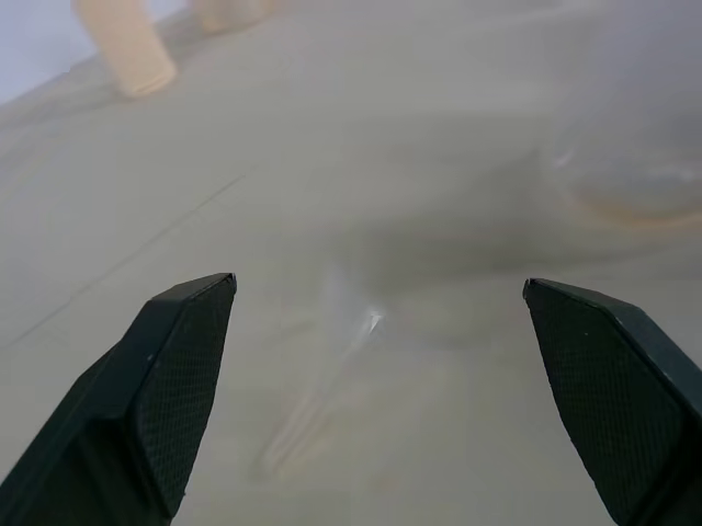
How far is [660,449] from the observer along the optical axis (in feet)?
0.196

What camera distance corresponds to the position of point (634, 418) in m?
0.064

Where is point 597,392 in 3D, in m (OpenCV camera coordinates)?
(0.042, 0.022, 0.073)

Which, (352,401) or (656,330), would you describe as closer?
(656,330)

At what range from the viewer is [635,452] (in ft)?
0.210

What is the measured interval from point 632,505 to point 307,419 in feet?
0.390

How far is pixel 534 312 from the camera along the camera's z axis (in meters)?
0.100

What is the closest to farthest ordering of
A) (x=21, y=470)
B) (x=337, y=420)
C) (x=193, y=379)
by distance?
1. (x=21, y=470)
2. (x=193, y=379)
3. (x=337, y=420)

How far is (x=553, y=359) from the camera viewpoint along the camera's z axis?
0.291 ft

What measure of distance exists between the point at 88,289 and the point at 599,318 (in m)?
0.292

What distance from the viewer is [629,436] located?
0.065 meters

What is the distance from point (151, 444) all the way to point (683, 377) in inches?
2.98

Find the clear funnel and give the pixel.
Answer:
[329,374]

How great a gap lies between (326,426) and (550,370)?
96 millimetres

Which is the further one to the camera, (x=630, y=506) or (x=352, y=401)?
(x=352, y=401)

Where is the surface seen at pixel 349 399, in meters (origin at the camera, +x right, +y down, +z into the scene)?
(0.000, 0.052, 0.167)

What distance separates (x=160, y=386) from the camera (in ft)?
0.205

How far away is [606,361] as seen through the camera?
0.232 feet
